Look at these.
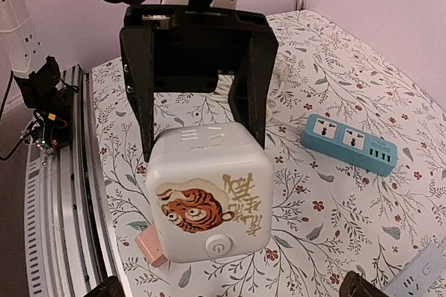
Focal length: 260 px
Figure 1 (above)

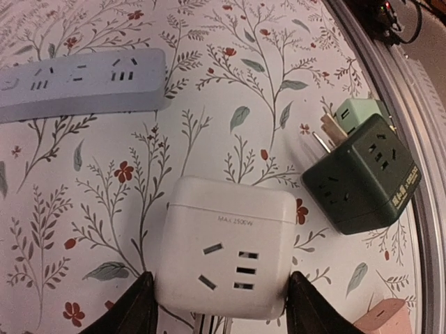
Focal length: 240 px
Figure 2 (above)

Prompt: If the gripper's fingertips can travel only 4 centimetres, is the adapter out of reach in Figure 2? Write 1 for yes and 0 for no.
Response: 1

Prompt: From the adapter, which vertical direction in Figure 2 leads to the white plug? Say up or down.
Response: Down

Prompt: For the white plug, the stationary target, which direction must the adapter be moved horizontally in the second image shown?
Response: Left

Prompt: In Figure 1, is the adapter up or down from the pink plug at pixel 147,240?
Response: Up

